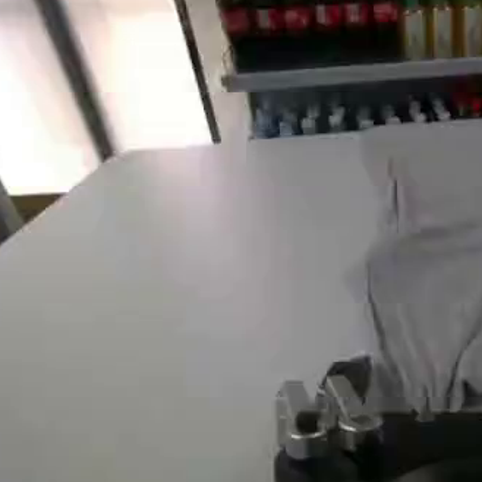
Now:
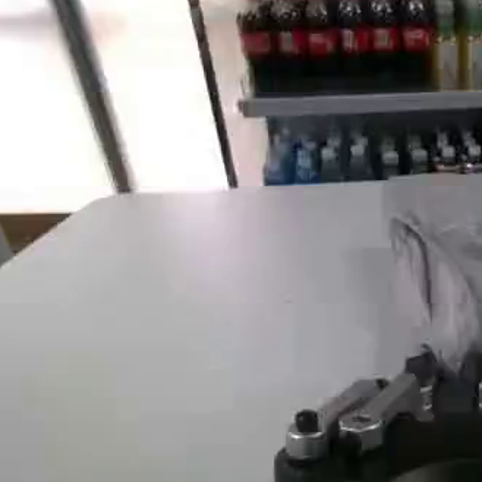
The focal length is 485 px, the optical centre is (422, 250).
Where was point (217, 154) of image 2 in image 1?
[205, 128]
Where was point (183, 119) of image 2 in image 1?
[167, 97]
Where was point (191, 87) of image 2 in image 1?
[172, 65]
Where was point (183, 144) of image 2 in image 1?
[168, 121]
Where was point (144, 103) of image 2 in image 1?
[127, 82]
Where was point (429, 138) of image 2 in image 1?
[402, 106]
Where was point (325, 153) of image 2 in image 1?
[305, 123]
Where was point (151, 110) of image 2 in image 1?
[135, 89]
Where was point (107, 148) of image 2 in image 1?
[94, 128]
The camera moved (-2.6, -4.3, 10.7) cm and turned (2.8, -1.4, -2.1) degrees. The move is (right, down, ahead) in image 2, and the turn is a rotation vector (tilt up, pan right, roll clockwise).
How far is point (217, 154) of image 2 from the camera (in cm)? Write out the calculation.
In image 1: (205, 128)
Lens distortion: small
Without the rotation = (205, 128) rotated by (-2.8, 1.4, 2.1) degrees = (225, 147)
Parallax in x = 225 - 217 = 8 px, too small to triangulate
Depth ~ 182.4 cm
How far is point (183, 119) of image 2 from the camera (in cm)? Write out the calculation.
In image 1: (167, 97)
Lens distortion: small
Without the rotation = (167, 97) rotated by (-2.8, 1.4, 2.1) degrees = (191, 116)
Parallax in x = 191 - 183 = 8 px, too small to triangulate
Depth ~ 174.9 cm
